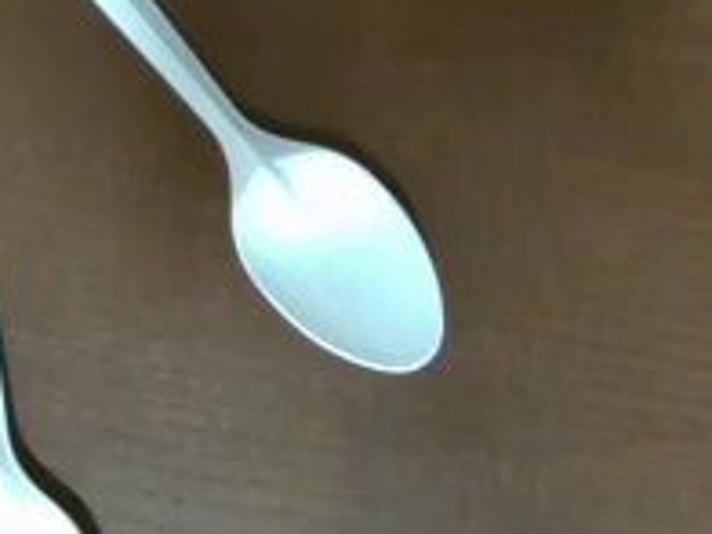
Along the camera's viewing axis, the spot at pixel x=96, y=241 is 28.1 cm out.
The direct distance between the spot at pixel x=601, y=357 and the spot at pixel x=96, y=241 works out to 12.4 cm.
The range from the camera to the spot at pixel x=56, y=434 is 27.6 cm.
In camera coordinates, the spot at pixel x=601, y=357 has a depth of 28.7 cm.
The estimated distance from the spot at pixel x=506, y=488 to the spot at pixel x=234, y=332 is 7.4 cm.
From the lens, the spot at pixel x=92, y=492 is about 27.5 cm away.
The distance between the lens and the spot at pixel x=474, y=41 is 29.2 cm.
The distance between the lens and the spot at pixel x=234, y=332 is 28.1 cm.
